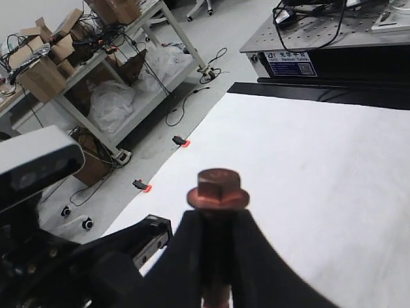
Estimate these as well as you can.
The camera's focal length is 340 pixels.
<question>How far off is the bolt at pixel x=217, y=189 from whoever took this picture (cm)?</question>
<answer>11.1cm</answer>
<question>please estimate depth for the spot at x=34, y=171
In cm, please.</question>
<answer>14.8cm</answer>
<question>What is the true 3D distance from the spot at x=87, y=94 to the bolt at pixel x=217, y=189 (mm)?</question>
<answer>3034mm</answer>
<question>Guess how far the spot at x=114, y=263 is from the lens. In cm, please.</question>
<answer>16.2cm</answer>
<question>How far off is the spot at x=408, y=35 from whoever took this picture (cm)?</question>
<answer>53.4cm</answer>
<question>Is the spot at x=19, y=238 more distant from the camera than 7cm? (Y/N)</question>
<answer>Y</answer>
